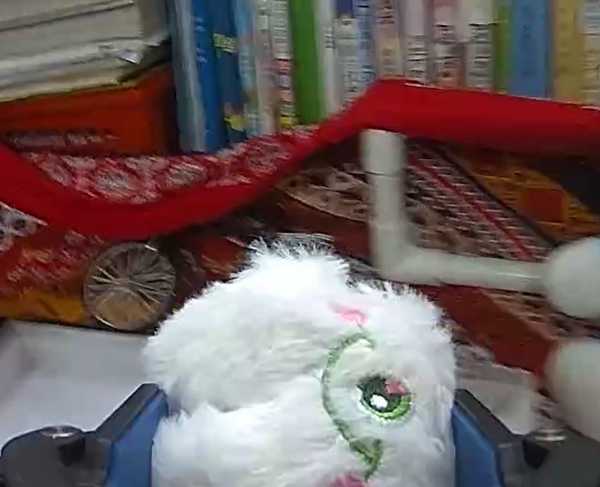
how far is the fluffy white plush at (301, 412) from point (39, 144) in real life 41.4 cm
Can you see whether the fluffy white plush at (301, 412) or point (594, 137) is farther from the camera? point (594, 137)
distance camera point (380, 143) 41.1 cm
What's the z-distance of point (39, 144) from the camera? 47.4 cm
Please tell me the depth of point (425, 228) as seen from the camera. 46.5 cm
